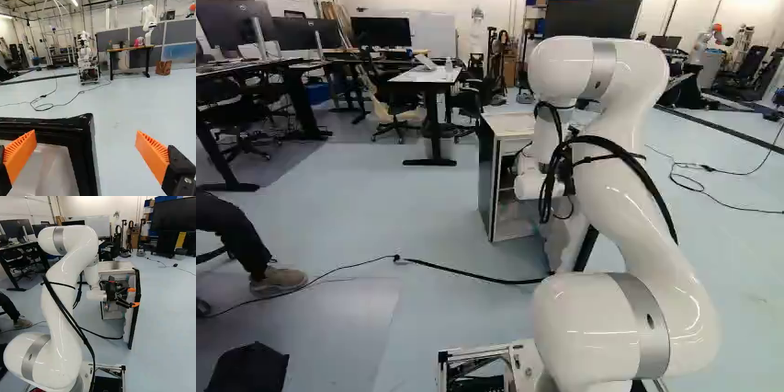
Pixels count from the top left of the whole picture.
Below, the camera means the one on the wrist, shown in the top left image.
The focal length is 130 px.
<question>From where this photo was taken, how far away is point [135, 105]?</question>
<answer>1.95 m.</answer>
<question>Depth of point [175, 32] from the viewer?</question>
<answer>3.48 m.</answer>
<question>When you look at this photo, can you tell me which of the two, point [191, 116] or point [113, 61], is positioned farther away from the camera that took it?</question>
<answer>Point [113, 61].</answer>
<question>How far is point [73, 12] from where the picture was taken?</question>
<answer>7.28 m.</answer>
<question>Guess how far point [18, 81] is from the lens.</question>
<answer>4.42 m.</answer>
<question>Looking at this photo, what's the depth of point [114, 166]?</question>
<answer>0.97 m.</answer>
